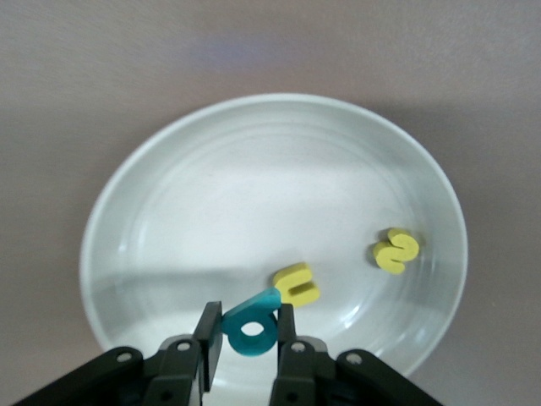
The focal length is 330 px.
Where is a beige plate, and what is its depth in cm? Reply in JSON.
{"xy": [253, 186], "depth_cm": 17.3}
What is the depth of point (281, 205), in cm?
17.8
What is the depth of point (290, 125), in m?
0.158
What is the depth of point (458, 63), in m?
0.163
